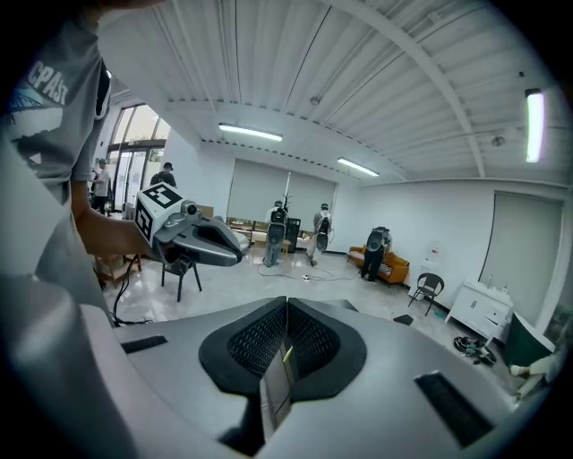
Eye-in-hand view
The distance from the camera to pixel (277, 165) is 3.78 m.
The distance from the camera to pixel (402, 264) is 2.70 m.
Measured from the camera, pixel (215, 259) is 0.19 m away.
